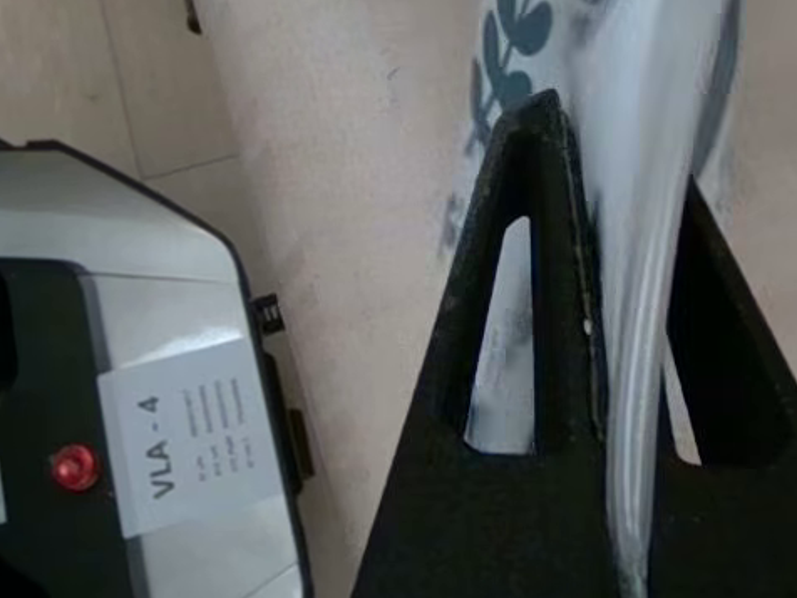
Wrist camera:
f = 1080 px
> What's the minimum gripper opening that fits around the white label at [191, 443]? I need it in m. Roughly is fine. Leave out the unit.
0.10
